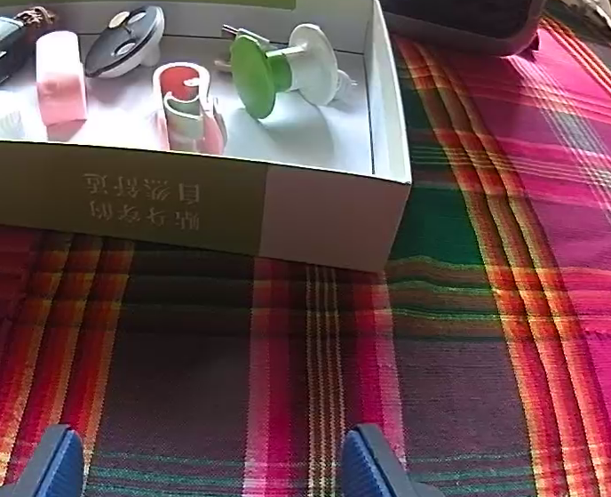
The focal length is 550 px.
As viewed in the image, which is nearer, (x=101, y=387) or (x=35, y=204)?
(x=101, y=387)

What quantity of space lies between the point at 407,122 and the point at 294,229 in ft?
0.332

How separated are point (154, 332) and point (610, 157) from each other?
0.746 feet

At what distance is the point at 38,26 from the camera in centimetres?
22.2

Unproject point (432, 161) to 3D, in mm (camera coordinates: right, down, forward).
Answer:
(50, -34, 208)

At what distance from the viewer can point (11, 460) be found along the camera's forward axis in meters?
0.109

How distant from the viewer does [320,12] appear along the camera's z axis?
24.5 centimetres

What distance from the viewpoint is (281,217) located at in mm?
149

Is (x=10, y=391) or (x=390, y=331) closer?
(x=10, y=391)

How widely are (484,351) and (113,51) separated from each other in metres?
0.185

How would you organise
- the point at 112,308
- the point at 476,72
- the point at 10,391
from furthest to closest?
the point at 476,72, the point at 112,308, the point at 10,391

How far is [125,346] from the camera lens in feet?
0.447

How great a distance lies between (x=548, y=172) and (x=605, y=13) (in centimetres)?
26.8

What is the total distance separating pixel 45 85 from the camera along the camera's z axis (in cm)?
18.2

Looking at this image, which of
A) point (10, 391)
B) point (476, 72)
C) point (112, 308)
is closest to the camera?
point (10, 391)

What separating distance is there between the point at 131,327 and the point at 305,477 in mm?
61

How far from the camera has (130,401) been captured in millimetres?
125

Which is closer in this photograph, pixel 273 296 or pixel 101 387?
pixel 101 387

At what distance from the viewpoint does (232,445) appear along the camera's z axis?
4.80 inches

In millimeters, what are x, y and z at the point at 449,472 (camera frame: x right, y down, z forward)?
(37, 54, 124)

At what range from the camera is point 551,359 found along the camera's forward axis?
15.1 cm

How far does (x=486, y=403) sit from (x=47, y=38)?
0.691 feet

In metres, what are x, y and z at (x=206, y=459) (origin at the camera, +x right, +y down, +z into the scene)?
(-0.022, 0.049, 0.118)
